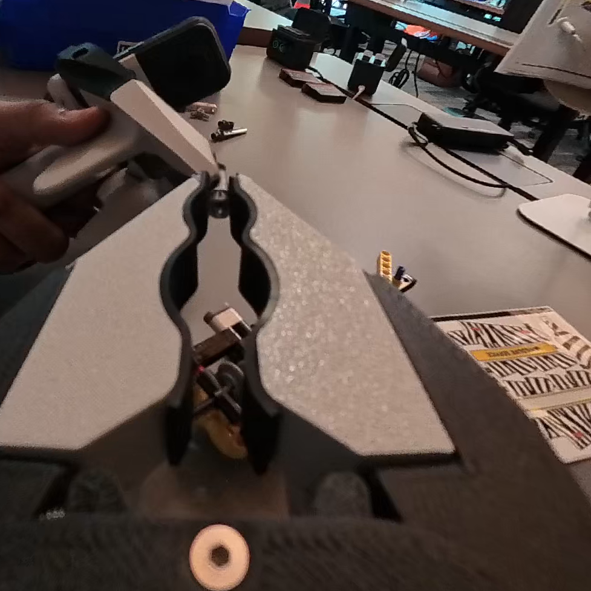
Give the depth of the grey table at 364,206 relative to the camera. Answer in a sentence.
It's 18.0 inches away.
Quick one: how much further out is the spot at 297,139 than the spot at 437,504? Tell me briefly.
Around 18.7 inches, I think.
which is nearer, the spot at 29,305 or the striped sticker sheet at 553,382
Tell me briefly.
Going with the spot at 29,305.
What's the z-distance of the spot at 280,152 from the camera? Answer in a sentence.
I'd say 19.6 inches.
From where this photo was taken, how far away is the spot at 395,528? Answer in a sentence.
Its depth is about 2.3 inches.
